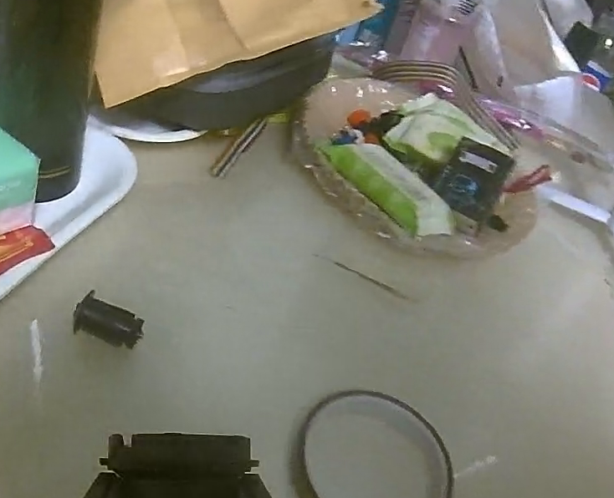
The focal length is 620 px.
Prompt: From the camera's viewpoint, is the surface at 375,251 closer in than the surface at 391,67? Reply YES or NO.
Response: YES

Prompt: How far does the camera sit from the surface at 273,65? Answer in m.
Response: About 0.463 m

Prompt: Say which is more distant from the camera: the surface at 485,390 or the surface at 530,233.
Response: The surface at 530,233

Prompt: does the surface at 268,137 sit further than 1.3 m away from the lens
Reply YES or NO.
Response: NO

